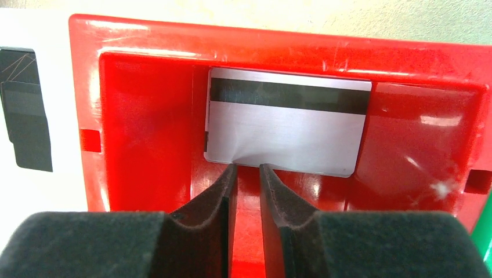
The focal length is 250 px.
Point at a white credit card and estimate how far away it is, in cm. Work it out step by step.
Location: (286, 119)
Edges: (207, 116), (362, 129)
Size in the image = sqrt((362 - 207)^2 + (129 - 116)^2) = 156 px
True size ≈ 8.5 cm
Depth = focal length * true size / size in the image = 250 * 8.5 / 156 = 13.6 cm
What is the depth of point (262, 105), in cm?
13.7
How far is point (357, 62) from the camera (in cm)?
6.5
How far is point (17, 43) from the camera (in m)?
0.14
